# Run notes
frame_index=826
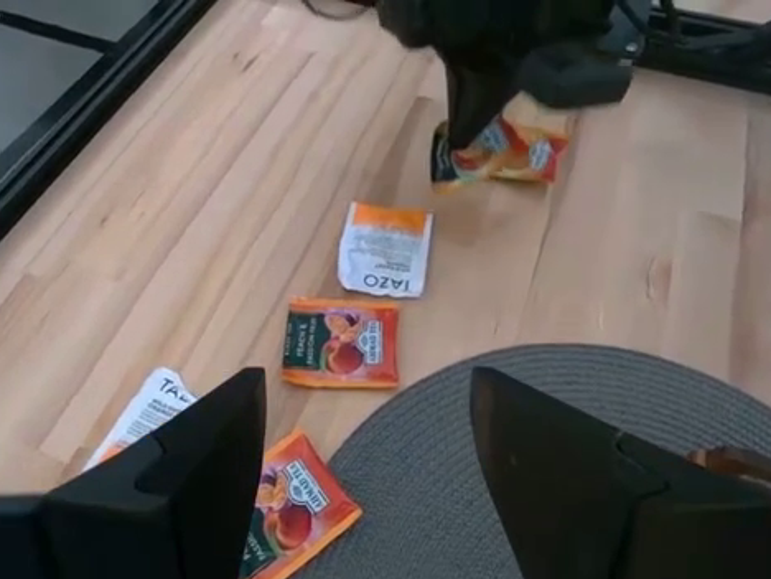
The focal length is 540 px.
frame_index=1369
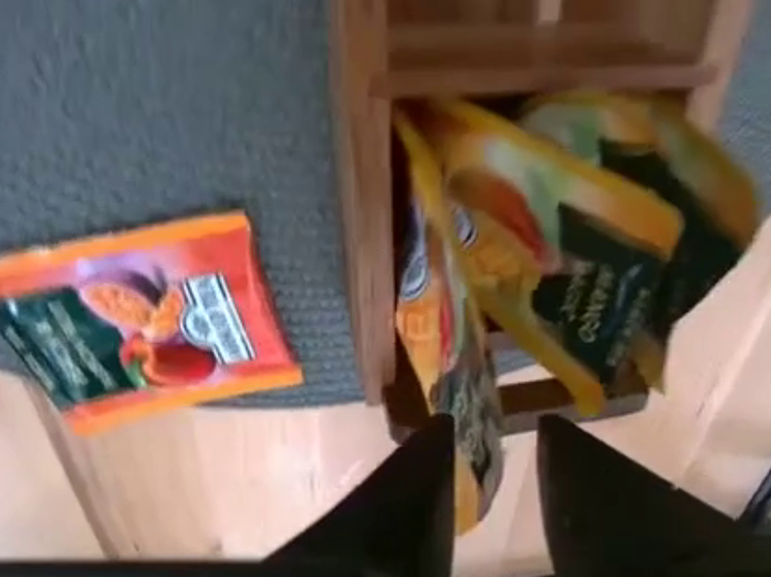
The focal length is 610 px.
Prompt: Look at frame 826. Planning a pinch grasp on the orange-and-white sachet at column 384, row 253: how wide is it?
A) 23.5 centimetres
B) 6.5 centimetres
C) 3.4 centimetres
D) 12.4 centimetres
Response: B

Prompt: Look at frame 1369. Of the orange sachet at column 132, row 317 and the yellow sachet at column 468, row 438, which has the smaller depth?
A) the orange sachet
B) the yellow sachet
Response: B

